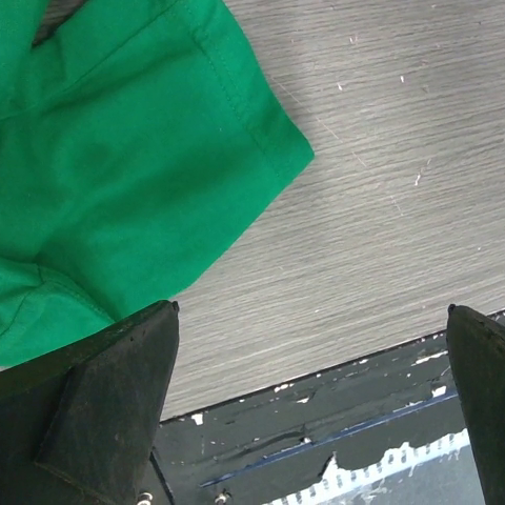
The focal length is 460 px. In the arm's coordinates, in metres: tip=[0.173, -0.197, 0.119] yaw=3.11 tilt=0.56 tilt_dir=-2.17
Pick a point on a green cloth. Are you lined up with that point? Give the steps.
Green cloth: at (32, 158)
Where the gripper would land: (255, 224)
Gap right in the image ≈ -0.089 m
Gap up in the image ≈ 0.039 m
Image right, in the arm's axes = (cos(yaw), sin(yaw)) = (cos(3.11), sin(3.11)) = (-1.000, 0.032)
Image up, in the arm's axes = (-sin(yaw), cos(yaw)) = (-0.032, -1.000)
Move = gap right × image right + gap up × image up = -0.089 × (-1.000, 0.032) + 0.039 × (-0.032, -1.000) = (0.088, -0.042) m
Target = tip + move = (0.173, -0.197) + (0.088, -0.042) = (0.261, -0.239) m
Distance to move = √(0.088² + (-0.042)²) = 0.098 m
Lined up (within 0.02 m)? 0.098 ≥ 0.02, so no
